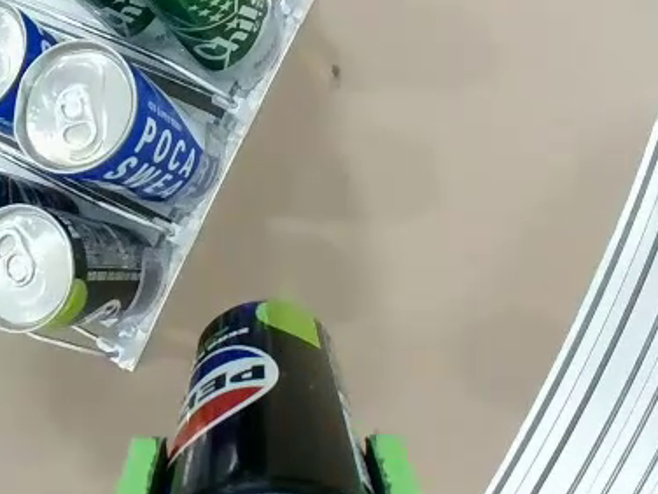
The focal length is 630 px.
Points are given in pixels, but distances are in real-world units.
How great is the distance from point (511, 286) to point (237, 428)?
255 mm

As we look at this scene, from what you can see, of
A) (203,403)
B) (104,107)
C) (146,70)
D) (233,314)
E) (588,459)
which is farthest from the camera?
(588,459)

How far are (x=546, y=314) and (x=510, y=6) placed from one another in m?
0.18

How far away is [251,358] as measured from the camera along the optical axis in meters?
0.16

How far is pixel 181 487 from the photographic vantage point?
0.12 m

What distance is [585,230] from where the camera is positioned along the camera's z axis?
1.144ft

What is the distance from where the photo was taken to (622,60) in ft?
1.15

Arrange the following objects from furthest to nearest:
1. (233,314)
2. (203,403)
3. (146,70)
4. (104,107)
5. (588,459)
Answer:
(588,459) → (146,70) → (104,107) → (233,314) → (203,403)

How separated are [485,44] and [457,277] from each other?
0.454 feet

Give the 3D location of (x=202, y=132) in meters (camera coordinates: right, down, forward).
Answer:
(-0.068, -0.063, 0.333)

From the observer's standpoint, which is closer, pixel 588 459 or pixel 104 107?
pixel 104 107

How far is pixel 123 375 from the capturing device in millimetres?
357

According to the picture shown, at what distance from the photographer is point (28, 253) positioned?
0.23m

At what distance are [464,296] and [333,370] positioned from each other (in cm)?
19.6

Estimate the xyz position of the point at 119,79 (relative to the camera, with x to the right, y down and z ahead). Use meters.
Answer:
(-0.076, -0.063, 0.218)

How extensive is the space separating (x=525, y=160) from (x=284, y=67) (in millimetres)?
150

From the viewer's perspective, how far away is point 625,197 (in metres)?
0.35

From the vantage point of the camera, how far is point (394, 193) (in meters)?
0.35

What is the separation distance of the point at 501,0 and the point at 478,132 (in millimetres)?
86

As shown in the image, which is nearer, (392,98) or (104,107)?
(104,107)

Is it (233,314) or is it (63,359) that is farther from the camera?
(63,359)

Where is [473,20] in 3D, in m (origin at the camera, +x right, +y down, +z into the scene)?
(0.088, -0.135, 0.355)

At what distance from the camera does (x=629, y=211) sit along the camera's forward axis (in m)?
0.48
